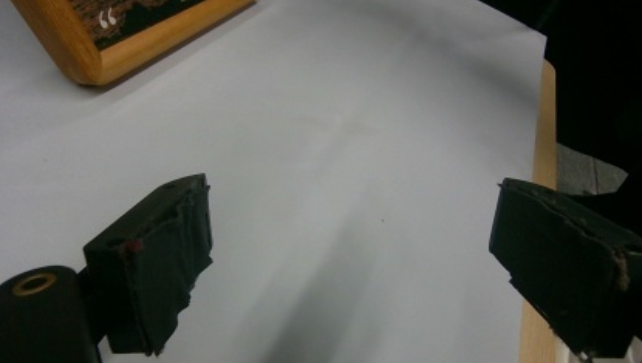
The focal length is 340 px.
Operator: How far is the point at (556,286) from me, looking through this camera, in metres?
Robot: approximately 0.072 metres
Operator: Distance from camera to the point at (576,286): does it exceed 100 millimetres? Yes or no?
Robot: no
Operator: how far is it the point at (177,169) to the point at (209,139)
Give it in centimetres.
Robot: approximately 2.6 centimetres
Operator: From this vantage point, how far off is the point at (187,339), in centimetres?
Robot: approximately 12.2 centimetres
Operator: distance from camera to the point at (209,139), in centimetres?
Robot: approximately 18.1 centimetres
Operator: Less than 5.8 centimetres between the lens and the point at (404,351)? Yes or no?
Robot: no
